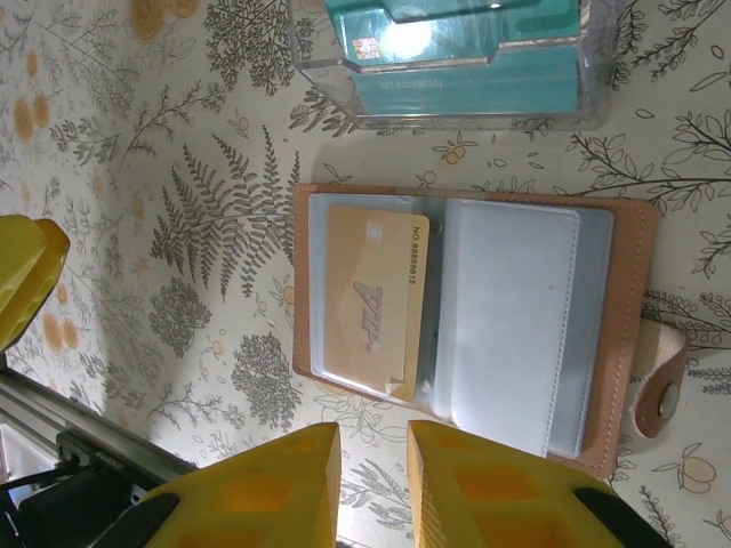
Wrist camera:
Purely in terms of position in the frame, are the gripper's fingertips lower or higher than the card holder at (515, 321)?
lower
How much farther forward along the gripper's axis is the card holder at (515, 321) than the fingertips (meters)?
0.077 meters
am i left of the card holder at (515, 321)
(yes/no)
yes
